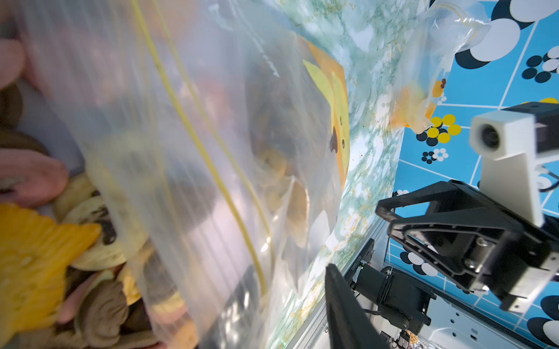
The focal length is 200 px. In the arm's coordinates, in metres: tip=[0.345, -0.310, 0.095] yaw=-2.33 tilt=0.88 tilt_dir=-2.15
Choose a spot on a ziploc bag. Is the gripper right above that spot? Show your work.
Ziploc bag: pixel (453, 27)
Where the gripper would land: (208, 215)
Offset right in the image ≈ 0.395 m
Offset up in the image ≈ 0.172 m
Image right, in the arm's axes = (cos(yaw), sin(yaw)) = (cos(-2.33), sin(-2.33)) = (-0.688, -0.725)
Image up, in the arm's axes = (-sin(yaw), cos(yaw)) = (0.725, -0.688)
Move = offset right × image right + offset up × image up = 0.395 × (-0.688, -0.725) + 0.172 × (0.725, -0.688) = (-0.147, -0.405) m
Goal = tip + move = (0.345, -0.310) + (-0.147, -0.405) = (0.198, -0.715) m
Length of the move = √((-0.147)² + (-0.405)²) = 0.431 m
Lined up (within 0.02 m)? 0.431 ≥ 0.02, so no
